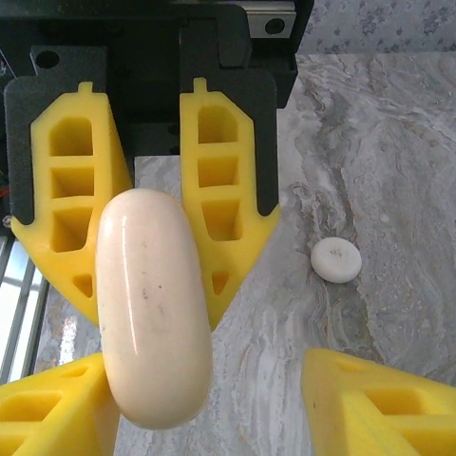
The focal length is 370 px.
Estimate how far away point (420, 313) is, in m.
0.353
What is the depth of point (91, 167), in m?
0.101
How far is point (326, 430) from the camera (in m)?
0.077
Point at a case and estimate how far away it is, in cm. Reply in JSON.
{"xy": [153, 304], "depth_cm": 7.2}
